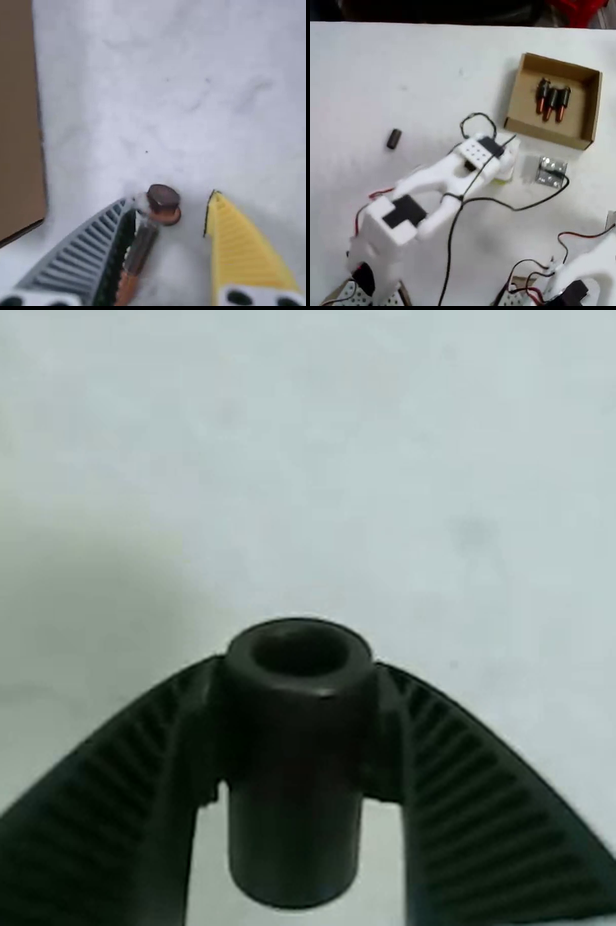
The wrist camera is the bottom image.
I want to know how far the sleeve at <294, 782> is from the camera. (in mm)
Roughly 116 millimeters from the viewpoint.
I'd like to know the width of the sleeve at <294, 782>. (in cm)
I'd say 2.1 centimeters.
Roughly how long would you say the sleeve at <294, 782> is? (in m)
Maybe 0.040 meters.
